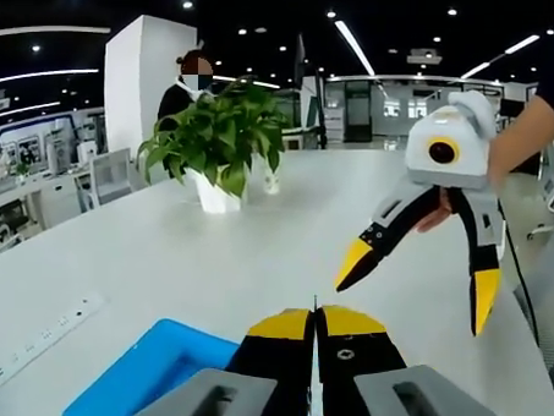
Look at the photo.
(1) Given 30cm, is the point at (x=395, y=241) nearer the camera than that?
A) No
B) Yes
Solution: B
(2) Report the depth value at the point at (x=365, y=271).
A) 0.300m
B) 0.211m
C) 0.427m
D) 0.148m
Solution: B
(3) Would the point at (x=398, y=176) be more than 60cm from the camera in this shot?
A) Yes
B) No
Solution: A
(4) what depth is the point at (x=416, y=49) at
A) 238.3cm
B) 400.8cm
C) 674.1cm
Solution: B
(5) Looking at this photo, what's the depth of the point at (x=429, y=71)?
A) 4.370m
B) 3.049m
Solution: A
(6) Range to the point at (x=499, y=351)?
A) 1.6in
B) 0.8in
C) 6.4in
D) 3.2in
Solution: C
